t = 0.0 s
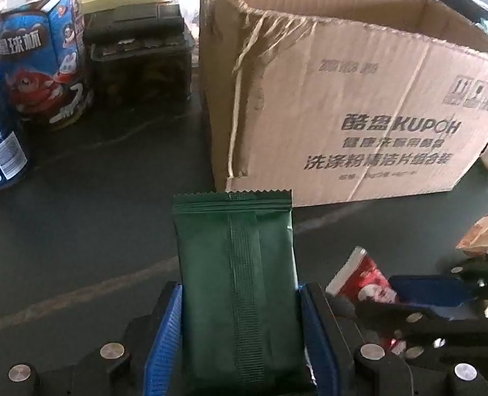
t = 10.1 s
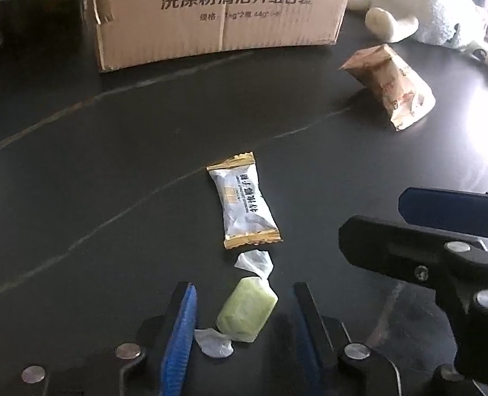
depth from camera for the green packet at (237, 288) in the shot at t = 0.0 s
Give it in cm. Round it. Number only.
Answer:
12
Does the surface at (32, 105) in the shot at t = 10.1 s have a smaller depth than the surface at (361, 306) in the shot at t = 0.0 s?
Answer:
No.
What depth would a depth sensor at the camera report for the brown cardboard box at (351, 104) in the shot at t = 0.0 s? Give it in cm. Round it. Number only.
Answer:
17
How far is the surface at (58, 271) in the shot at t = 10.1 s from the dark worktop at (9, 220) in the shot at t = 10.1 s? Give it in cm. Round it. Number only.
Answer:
5
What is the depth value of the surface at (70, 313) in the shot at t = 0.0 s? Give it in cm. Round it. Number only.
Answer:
18
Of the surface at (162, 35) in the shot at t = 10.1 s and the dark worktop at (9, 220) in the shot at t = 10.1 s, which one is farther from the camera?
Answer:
surface at (162, 35) in the shot at t = 10.1 s
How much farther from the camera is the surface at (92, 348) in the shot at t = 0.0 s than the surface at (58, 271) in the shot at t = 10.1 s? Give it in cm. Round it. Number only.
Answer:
4
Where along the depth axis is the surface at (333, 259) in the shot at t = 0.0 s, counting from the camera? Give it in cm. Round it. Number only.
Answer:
22
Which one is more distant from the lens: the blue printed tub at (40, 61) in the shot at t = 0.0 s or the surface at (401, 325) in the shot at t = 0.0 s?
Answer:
blue printed tub at (40, 61) in the shot at t = 0.0 s
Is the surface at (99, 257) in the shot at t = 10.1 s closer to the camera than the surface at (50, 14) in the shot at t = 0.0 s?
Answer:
Yes.
